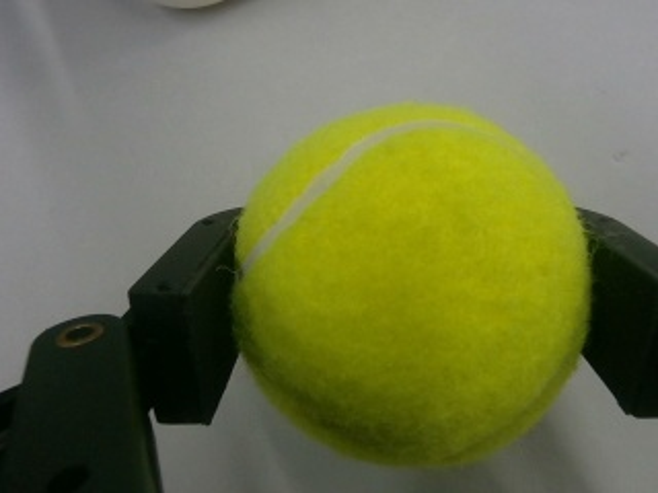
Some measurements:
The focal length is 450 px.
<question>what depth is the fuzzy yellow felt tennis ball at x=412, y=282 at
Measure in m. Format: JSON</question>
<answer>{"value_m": 0.069}</answer>
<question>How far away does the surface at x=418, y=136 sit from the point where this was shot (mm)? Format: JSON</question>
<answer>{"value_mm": 75}</answer>
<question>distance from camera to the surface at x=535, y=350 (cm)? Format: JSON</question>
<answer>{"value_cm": 7.0}</answer>
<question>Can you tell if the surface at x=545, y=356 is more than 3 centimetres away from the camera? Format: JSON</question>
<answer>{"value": true}</answer>
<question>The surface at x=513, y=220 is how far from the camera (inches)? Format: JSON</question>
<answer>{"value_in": 2.8}</answer>
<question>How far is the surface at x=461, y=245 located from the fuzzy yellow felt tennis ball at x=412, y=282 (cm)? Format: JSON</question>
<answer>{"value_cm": 1.0}</answer>
